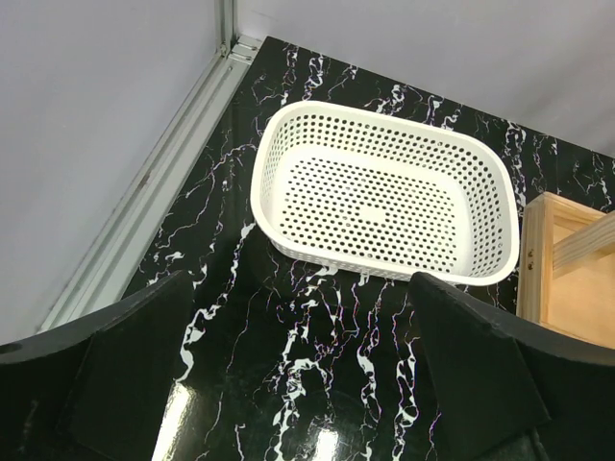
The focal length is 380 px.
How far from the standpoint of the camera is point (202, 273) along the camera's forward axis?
490mm

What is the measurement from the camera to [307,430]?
430 mm

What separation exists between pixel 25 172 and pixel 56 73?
0.333 ft

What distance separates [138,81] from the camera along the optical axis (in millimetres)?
499

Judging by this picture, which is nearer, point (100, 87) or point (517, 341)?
point (517, 341)

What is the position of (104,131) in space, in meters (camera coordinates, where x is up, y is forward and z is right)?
(0.128, 0.463, -0.255)

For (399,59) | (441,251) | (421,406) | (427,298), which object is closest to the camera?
(427,298)

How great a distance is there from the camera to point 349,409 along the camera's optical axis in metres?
0.447

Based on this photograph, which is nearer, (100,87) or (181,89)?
(100,87)

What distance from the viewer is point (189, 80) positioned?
0.644 m

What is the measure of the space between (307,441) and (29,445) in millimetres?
416

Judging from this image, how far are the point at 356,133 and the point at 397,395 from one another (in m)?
0.372

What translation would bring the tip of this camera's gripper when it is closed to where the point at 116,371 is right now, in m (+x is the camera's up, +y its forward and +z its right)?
(-0.013, -0.062, -0.043)

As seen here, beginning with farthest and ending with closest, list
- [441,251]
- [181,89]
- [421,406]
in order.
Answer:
[181,89], [441,251], [421,406]

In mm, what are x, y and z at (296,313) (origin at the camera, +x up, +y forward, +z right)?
(-103, 487, -16)

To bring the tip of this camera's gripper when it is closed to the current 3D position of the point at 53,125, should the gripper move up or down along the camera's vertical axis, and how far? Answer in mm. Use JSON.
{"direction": "up", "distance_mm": 131}

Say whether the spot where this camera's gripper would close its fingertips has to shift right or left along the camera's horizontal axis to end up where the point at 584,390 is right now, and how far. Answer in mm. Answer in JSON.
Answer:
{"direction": "right", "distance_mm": 47}

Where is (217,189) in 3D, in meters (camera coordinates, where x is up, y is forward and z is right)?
(0.065, 0.548, -0.133)

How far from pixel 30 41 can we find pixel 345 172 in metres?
0.410

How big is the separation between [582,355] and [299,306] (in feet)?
1.422

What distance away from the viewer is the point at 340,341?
481 mm

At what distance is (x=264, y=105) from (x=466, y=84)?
1.213ft

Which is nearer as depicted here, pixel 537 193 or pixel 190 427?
pixel 190 427

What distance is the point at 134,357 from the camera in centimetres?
9.7

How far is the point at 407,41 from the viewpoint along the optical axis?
0.641 meters

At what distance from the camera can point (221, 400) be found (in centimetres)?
42.9

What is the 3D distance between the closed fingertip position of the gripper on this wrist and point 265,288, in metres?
0.355
